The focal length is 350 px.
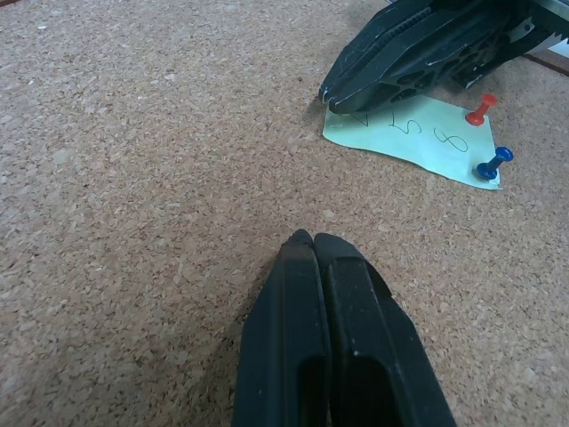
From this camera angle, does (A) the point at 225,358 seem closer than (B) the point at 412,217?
Yes

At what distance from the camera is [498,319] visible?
0.107 metres

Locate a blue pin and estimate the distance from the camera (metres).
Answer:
(491, 165), 0.136 metres

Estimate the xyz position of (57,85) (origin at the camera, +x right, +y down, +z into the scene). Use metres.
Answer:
(-0.084, -0.048, 0.127)

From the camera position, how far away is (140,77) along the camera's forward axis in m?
0.138

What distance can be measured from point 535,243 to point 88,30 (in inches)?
7.87

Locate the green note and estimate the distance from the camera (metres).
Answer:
(418,133), 0.149 metres

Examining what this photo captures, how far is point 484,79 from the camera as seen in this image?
187mm

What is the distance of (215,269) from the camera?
10.0 cm

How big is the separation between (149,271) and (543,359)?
0.118 meters

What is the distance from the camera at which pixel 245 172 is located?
121mm

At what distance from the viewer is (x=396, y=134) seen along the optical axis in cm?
14.6

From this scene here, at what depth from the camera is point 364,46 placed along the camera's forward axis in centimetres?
13.1

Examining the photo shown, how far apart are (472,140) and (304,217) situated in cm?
9.3

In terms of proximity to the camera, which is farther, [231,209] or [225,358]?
[231,209]

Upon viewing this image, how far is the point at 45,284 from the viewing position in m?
0.089

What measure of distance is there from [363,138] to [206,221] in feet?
0.239

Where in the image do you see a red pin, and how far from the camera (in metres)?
(480,108), 0.156 metres

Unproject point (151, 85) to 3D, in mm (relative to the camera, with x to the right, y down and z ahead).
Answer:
(-52, -51, 137)
